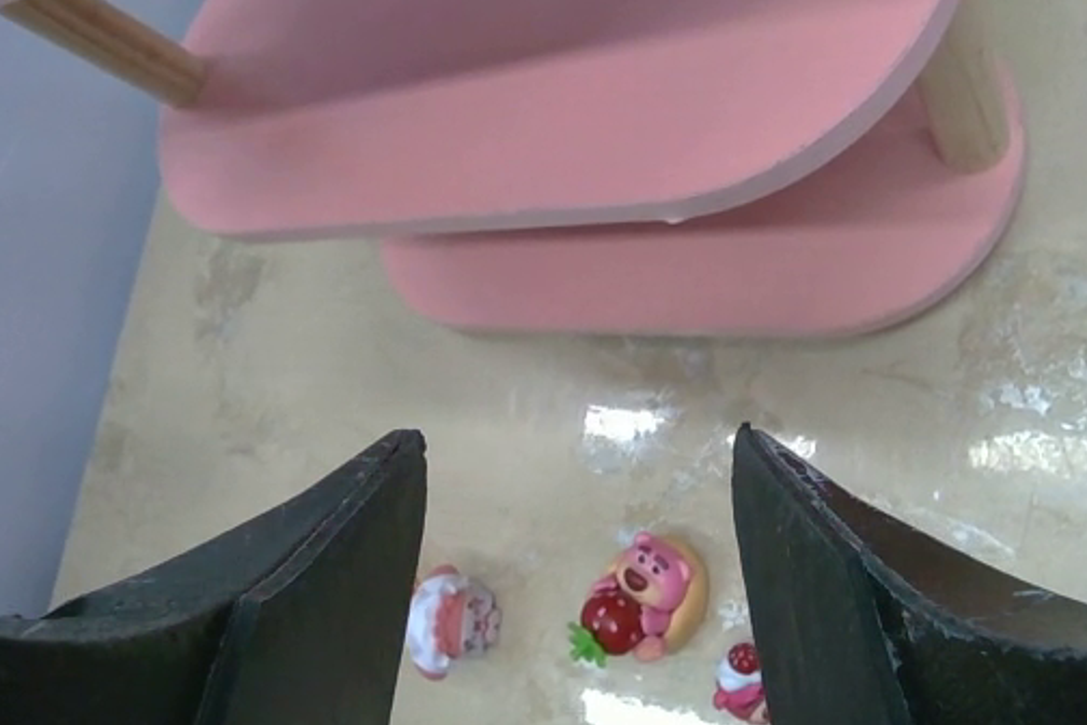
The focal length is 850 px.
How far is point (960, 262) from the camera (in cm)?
38.1
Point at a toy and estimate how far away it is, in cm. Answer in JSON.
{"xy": [643, 611], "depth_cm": 40.7}
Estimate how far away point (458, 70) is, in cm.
33.7
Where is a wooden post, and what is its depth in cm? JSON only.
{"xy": [63, 14], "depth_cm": 38.1}
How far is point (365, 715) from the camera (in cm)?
10.9
